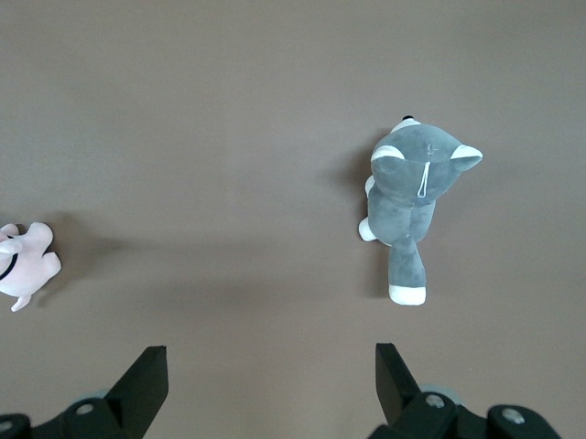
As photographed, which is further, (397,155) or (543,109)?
(543,109)

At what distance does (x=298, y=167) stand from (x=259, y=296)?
0.235m

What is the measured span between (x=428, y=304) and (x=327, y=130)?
35.2 cm

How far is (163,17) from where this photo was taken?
0.577m

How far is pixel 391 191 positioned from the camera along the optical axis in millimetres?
487

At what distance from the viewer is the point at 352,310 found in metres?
0.626

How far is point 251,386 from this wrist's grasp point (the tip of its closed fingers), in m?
0.536

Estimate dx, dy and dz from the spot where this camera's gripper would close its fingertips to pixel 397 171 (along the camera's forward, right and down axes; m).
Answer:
(0.291, 0.142, -0.123)

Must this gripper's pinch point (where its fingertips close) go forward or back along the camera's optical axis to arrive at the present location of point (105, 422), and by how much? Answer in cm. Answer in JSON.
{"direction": "back", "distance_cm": 6.7}

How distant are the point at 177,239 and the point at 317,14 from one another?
44.4 cm

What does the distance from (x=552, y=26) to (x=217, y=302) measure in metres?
0.731

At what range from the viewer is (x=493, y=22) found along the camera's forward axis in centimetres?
58.1

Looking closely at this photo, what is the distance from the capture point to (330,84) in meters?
0.588

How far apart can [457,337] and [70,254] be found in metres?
0.698

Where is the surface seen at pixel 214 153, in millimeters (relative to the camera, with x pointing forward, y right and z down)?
(597, -136, -114)

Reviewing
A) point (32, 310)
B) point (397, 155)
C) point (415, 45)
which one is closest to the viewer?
point (397, 155)

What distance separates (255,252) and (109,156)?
0.970ft

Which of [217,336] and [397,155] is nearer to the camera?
[397,155]

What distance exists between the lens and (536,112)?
0.595m

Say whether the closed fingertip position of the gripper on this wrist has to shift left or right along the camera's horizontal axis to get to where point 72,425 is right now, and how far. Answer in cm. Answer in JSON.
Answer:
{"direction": "left", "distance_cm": 5.0}

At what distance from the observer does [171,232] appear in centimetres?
61.0

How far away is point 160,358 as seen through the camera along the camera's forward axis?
0.475 feet

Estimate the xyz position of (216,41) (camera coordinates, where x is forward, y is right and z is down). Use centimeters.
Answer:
(58.1, -13.0, -29.6)

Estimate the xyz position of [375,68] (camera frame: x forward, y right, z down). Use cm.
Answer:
(58.6, 13.4, -25.4)

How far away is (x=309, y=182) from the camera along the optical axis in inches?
23.76

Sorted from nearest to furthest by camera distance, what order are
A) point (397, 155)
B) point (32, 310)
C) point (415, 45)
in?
point (397, 155) → point (415, 45) → point (32, 310)
